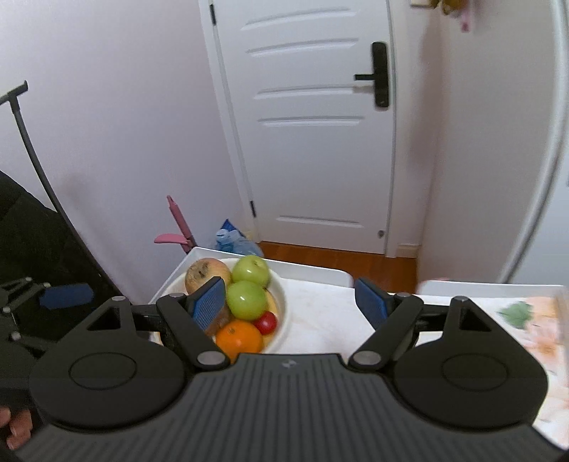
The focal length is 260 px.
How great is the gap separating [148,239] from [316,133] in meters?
0.836

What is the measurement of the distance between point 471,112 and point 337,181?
77.4 cm

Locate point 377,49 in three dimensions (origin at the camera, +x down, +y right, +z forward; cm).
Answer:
(-65.7, 34.4, 83.6)

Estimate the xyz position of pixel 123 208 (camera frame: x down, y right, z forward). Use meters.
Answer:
(-0.032, -0.549, 0.762)

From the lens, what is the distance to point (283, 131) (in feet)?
3.932

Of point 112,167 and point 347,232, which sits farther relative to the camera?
point 347,232

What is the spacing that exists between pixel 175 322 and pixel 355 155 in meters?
1.175

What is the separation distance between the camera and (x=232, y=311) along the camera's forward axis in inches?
12.29

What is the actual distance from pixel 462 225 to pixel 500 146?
0.314 meters

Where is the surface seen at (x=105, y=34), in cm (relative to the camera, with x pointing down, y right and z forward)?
(-58.4, -58.1, 52.9)

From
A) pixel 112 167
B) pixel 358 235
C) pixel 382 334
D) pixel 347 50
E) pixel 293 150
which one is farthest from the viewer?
pixel 358 235

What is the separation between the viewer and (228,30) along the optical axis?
0.964 meters

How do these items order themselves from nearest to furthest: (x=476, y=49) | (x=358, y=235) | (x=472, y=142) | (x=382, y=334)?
(x=382, y=334)
(x=476, y=49)
(x=472, y=142)
(x=358, y=235)

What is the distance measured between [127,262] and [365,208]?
1.089 m

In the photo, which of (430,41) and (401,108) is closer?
(430,41)

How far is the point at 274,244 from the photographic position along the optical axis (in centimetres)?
165.3

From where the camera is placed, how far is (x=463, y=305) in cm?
7.7

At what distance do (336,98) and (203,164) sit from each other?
2.161 ft

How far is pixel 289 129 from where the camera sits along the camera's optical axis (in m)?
1.181

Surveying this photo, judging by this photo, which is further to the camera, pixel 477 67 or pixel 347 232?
pixel 347 232

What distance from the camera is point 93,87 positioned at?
56.4 centimetres

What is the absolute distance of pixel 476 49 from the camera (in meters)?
0.407

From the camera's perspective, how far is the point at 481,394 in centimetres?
3.6
